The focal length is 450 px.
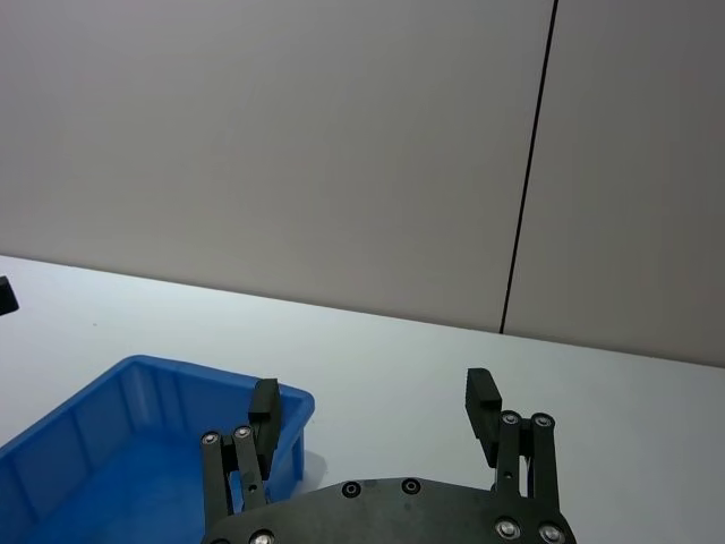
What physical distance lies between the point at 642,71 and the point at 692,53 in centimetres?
3.9

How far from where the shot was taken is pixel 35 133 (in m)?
0.64

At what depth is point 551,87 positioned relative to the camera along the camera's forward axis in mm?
451

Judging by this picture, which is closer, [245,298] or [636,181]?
[636,181]

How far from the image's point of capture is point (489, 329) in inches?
22.56

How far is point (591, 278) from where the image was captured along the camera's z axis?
51.0 cm

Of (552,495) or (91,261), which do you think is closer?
(552,495)

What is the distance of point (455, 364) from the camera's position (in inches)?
19.93

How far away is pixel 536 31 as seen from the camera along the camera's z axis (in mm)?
436

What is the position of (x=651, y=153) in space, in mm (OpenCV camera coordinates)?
(293, -119, 444)

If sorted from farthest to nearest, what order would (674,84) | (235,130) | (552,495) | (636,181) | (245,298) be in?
(245,298) > (235,130) > (636,181) > (674,84) > (552,495)

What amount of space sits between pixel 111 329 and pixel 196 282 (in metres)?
0.14

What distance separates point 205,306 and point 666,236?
562mm

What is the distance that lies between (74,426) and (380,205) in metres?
0.38

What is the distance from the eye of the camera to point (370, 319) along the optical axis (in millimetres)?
589

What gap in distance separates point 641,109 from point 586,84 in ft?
0.19

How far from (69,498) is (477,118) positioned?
1.659 feet

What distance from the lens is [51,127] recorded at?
62.7cm

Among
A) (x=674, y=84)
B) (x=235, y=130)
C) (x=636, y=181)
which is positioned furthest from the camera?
(x=235, y=130)

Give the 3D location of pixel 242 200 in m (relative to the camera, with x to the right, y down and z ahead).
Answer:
(-0.156, -0.097, 0.596)

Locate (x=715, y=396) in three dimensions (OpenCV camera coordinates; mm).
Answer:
(368, 128, 458)

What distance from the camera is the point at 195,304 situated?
61.4cm

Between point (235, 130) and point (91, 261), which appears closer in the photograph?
point (235, 130)
